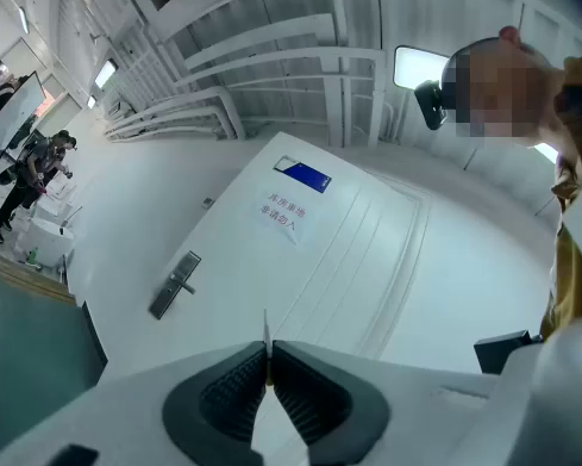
Determine whether the spot at (369, 182) is positioned at a distance of less than 200 centimeters from the camera.
Answer:
yep
Range to the spot at (304, 327), in cm?
Answer:
around 65.2 centimeters
Distance of the spot at (369, 182) relative to the spot at (404, 281), in cm?
Answer:
around 52.2 centimeters
Estimate the true distance between the spot at (399, 334) and the spot at (304, 327). I need it in cm.
Answer:
around 42.1 centimeters
Camera-to-spot at (404, 281) range, in cm?
Answer:
around 75.4 centimeters
